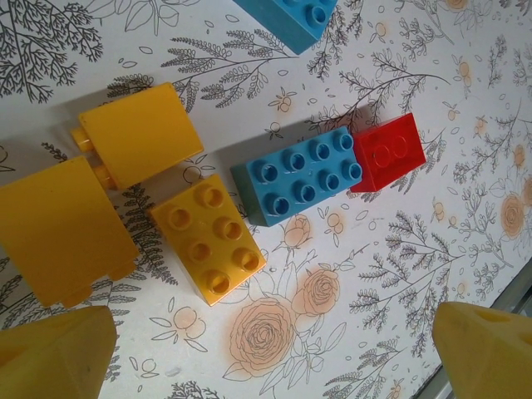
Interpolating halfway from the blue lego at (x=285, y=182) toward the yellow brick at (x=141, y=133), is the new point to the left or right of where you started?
left
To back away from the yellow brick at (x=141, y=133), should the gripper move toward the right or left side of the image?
right
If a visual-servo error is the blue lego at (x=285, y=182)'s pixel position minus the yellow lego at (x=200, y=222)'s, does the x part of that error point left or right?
right
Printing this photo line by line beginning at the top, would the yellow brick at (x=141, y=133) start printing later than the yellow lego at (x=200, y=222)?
no
